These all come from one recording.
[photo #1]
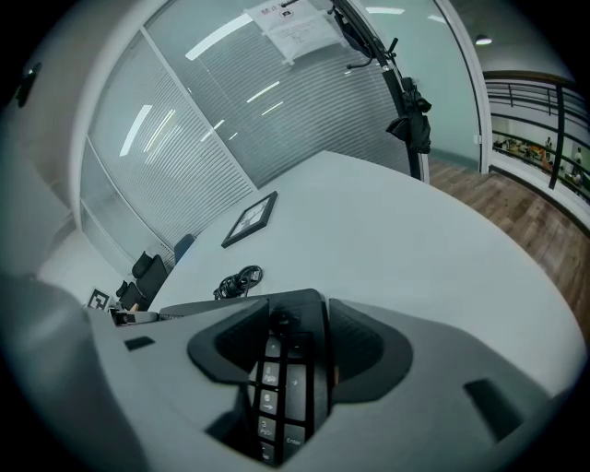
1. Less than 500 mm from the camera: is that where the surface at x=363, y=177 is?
Yes.
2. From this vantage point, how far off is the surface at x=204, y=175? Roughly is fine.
721 mm.
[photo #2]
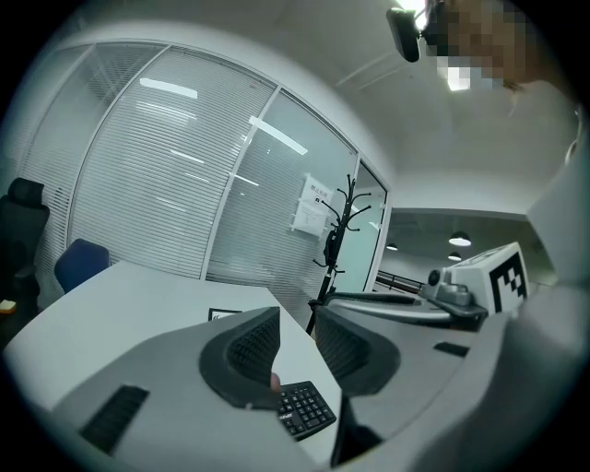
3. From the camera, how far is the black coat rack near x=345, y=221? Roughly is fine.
963 mm.
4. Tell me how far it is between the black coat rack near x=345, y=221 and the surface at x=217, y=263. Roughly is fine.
925 mm.
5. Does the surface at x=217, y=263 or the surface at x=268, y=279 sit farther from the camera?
The surface at x=268, y=279.
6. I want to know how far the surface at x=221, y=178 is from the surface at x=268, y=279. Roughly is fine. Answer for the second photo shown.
774 mm.
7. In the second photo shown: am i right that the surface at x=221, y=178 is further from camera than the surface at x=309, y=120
No.
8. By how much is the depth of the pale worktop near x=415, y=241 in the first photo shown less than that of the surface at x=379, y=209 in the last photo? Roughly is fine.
1790 mm.
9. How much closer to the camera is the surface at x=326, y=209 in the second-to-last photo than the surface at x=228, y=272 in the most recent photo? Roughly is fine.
638 mm.
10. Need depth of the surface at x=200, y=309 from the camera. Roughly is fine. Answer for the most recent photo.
477 mm.
